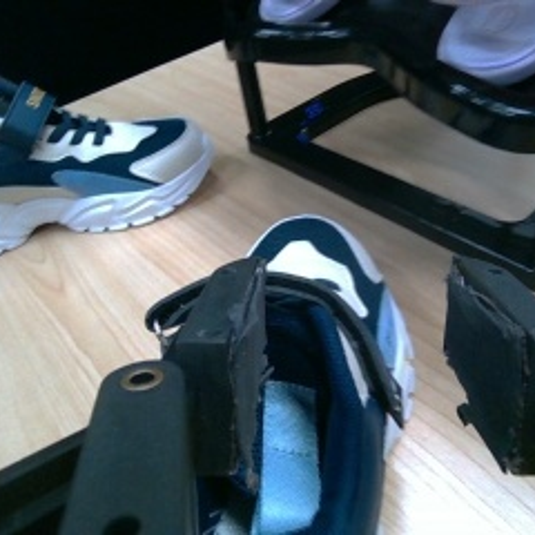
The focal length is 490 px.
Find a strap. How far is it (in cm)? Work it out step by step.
Location: (32, 103)
Edge pixels: (5, 163), (39, 90)
Apparent size = √((39 − 5)² + (163 − 90)²) = 81 px
Real size ≈ 5.4 cm
Depth = focal length × real size ÷ apparent size = 490 × 5.4 ÷ 81 = 32.7 cm
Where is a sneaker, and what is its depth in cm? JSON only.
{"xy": [25, 170], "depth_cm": 31.6}
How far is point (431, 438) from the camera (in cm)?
21.1
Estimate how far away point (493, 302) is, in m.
0.085
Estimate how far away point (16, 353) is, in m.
0.277
